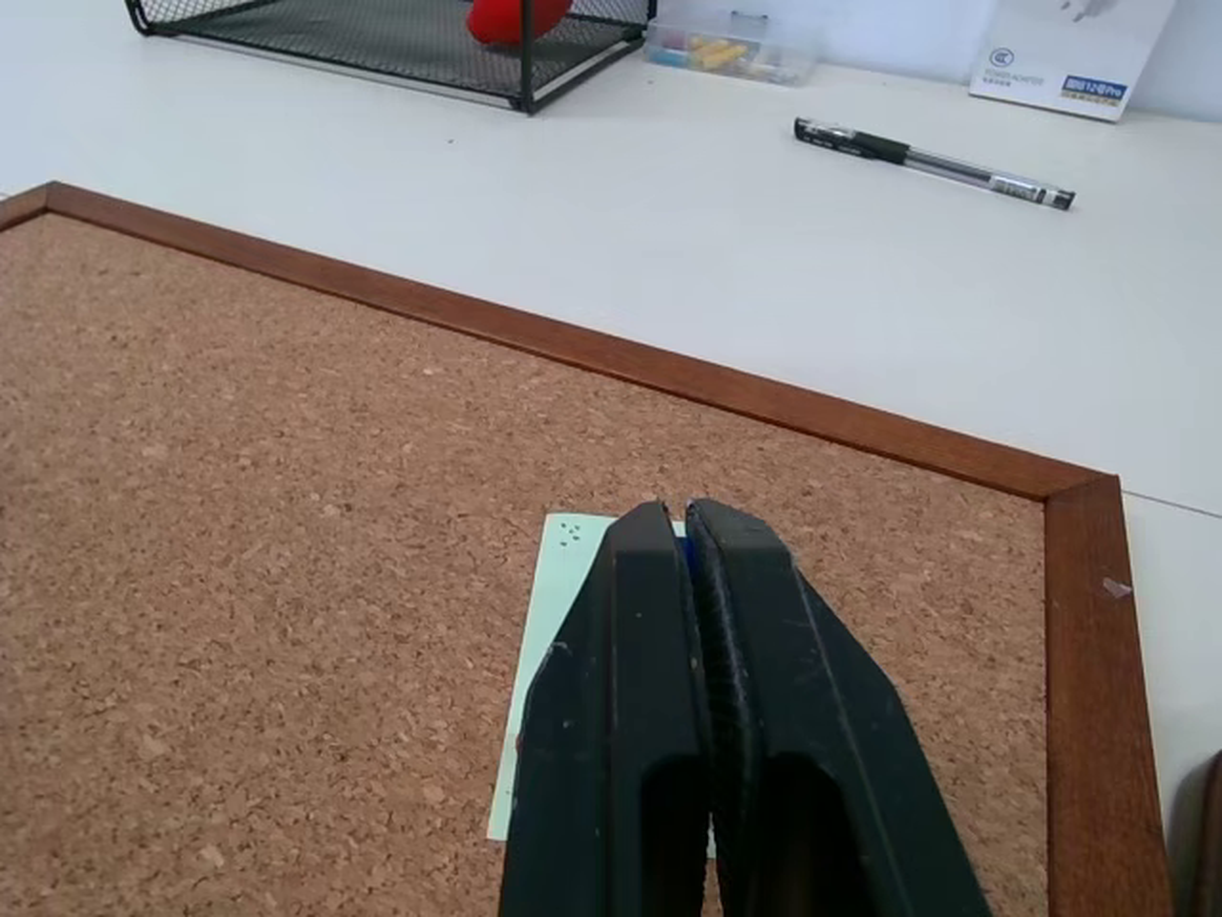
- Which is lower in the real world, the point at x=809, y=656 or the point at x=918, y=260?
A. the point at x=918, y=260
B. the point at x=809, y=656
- A
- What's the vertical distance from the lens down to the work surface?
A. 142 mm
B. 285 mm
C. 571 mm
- A
